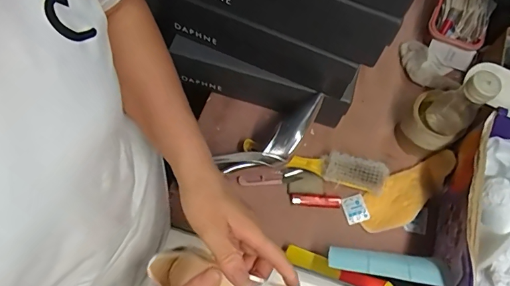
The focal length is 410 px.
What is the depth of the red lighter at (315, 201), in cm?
64.5
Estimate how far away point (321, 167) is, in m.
0.64
